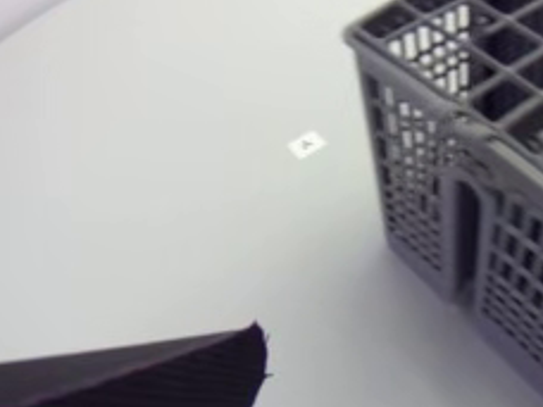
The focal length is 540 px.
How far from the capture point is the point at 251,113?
1.092 feet

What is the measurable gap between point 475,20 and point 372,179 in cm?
12.7

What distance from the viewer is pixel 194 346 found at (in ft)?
0.284

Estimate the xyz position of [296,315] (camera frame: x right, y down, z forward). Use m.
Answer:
(0.010, 0.050, 0.242)

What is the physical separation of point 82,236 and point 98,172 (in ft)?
0.160

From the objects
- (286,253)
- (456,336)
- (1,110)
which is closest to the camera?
(456,336)

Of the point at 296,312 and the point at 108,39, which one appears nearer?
the point at 296,312

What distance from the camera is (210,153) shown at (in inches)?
12.59

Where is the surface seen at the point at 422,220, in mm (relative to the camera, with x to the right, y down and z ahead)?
(58, 7, 203)

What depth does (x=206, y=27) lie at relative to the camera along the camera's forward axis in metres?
0.411

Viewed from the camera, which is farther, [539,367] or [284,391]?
[284,391]

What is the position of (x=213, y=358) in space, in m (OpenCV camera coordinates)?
(-0.011, 0.026, 0.088)

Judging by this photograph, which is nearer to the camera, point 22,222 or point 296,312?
point 296,312

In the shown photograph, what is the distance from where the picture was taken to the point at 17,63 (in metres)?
0.464

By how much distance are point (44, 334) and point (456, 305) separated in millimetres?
214

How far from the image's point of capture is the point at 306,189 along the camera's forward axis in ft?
0.935

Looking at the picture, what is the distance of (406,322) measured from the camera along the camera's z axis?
0.739ft

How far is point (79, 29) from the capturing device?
467 mm

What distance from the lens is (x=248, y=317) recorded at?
247 millimetres

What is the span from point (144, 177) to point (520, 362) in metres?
0.233

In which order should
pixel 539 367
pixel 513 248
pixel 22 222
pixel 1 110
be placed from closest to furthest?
pixel 513 248 → pixel 539 367 → pixel 22 222 → pixel 1 110

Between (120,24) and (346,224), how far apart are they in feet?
1.000

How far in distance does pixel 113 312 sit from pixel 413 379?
6.04 inches
